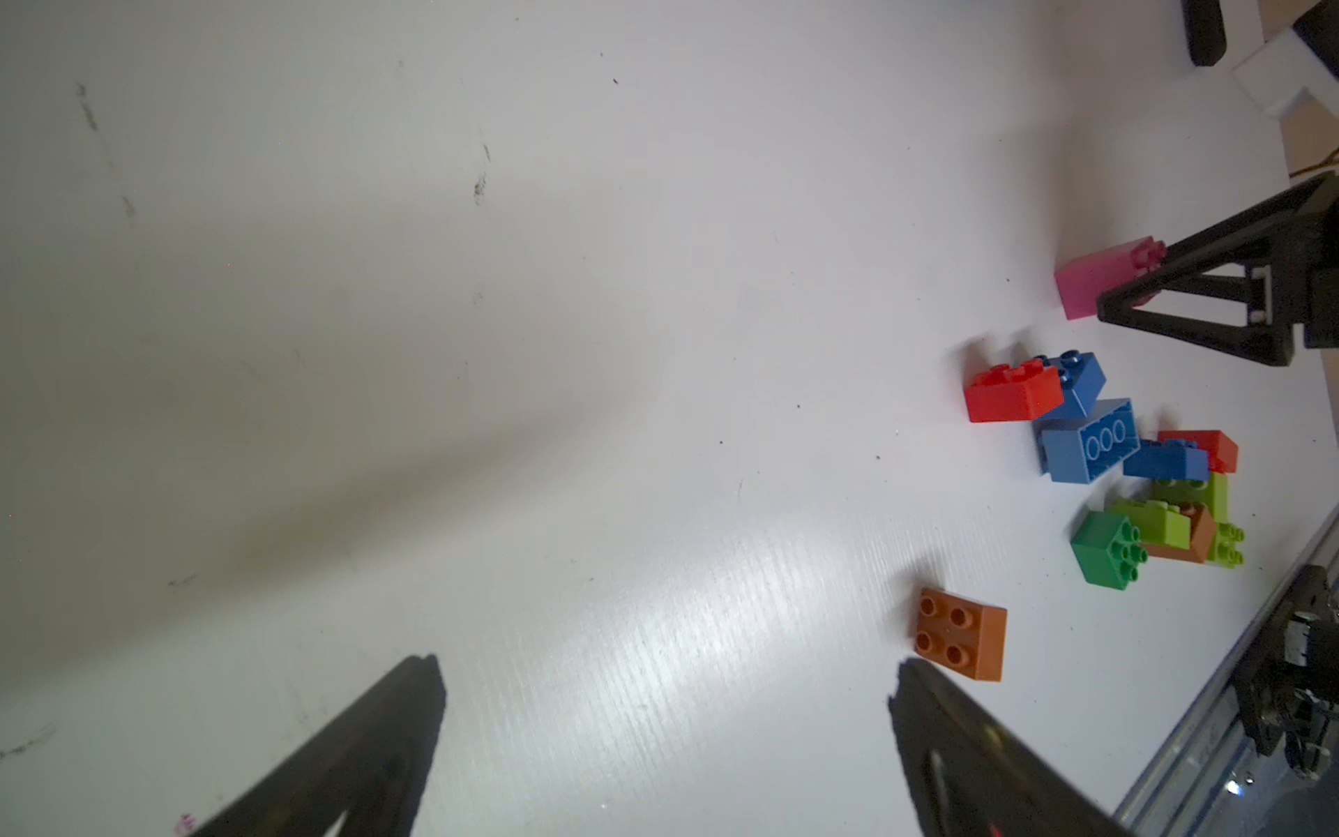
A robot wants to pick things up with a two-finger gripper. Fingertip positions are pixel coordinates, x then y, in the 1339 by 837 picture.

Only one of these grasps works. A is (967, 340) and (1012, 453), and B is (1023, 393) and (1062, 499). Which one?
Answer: A

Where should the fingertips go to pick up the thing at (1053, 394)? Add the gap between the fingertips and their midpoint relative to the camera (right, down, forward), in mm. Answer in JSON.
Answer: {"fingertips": [[970, 335], [1016, 450]], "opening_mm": 69, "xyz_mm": [182, -12, 260]}

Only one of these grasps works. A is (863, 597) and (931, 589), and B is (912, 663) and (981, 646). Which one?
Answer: B

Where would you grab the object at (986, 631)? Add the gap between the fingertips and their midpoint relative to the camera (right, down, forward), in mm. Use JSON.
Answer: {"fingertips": [[939, 718], [949, 543]], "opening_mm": 81, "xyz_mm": [141, 102, 238]}

